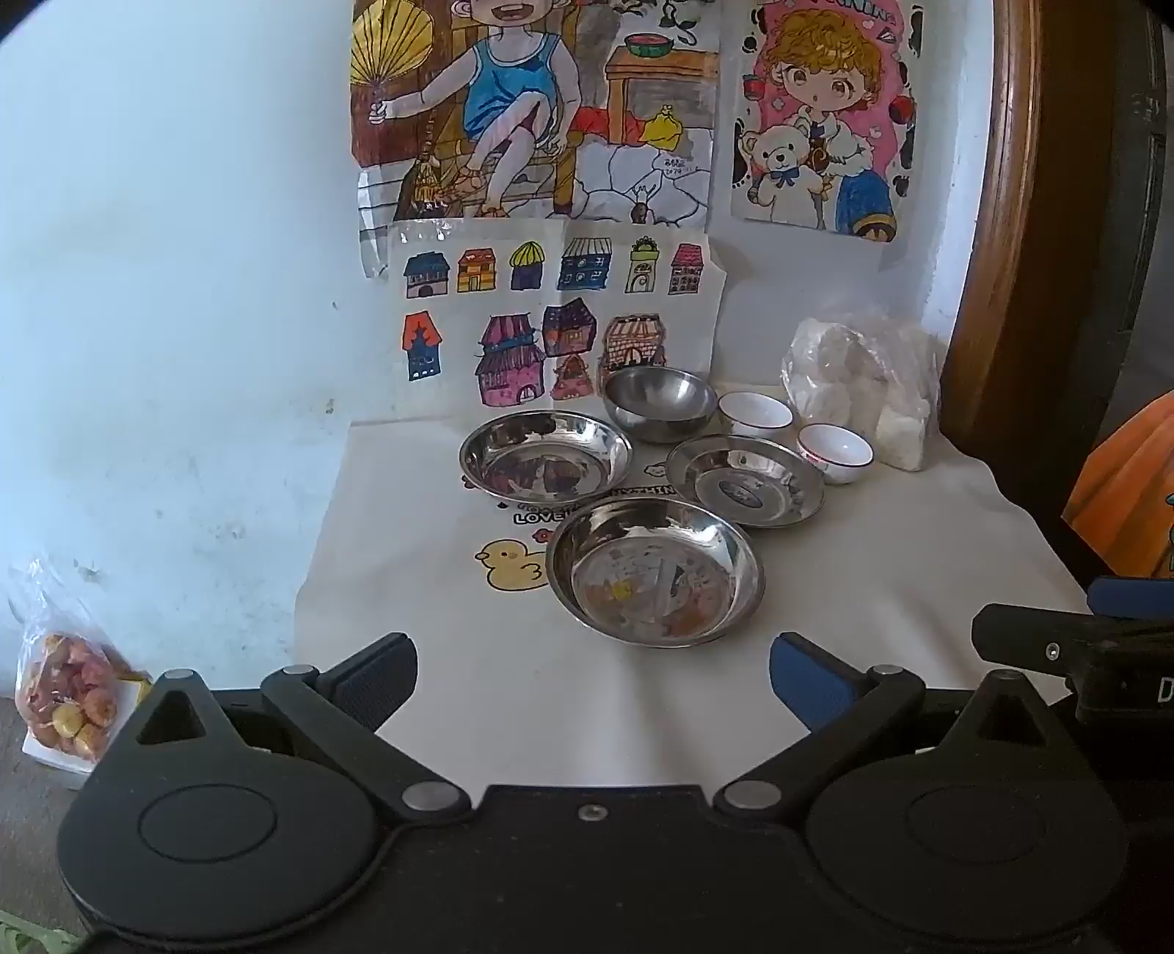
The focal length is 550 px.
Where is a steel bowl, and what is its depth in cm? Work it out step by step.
Pixel: (544, 459)
Opposite edges: (459, 455), (630, 462)
Apparent size = sqrt((630 - 459)^2 + (462 - 455)^2) = 171 px
Actual size ≈ 17.3 cm
Depth = focal length * actual size / apparent size = 550 * 17.3 / 171 = 55.6 cm
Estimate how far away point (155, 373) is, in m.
0.500
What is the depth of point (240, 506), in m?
0.639
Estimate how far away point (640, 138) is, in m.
0.482
